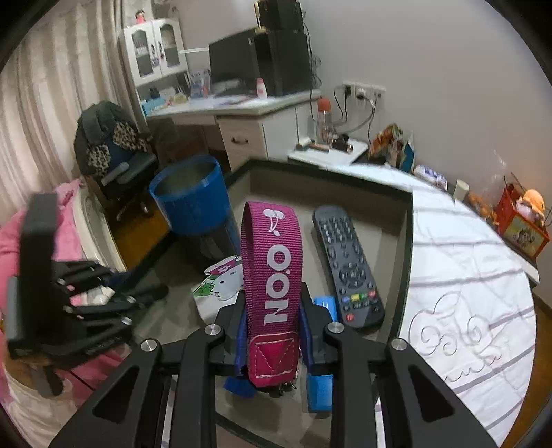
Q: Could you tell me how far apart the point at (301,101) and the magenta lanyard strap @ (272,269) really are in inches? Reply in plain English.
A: I get 42.2 inches.
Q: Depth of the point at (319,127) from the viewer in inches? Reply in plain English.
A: Depth: 39.0 inches.
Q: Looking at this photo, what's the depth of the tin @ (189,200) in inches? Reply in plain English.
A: The camera is 5.7 inches from the tin @ (189,200).
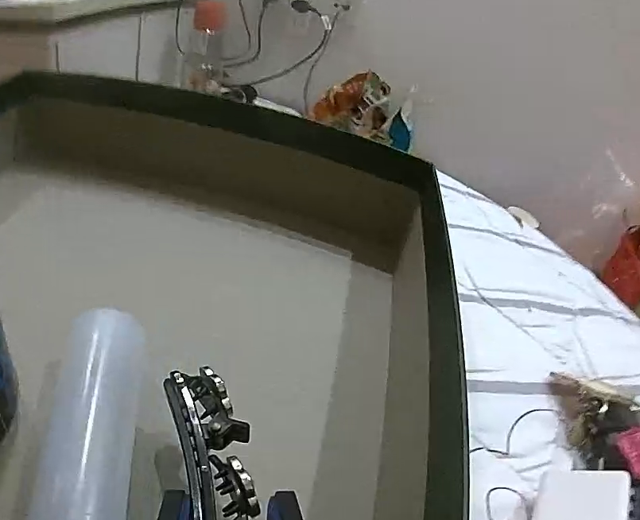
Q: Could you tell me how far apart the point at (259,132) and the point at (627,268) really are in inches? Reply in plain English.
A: I get 39.5 inches.
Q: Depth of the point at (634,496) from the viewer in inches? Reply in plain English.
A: Depth: 6.6 inches.
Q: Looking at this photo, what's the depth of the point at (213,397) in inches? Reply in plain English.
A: The camera is 5.2 inches from the point at (213,397).
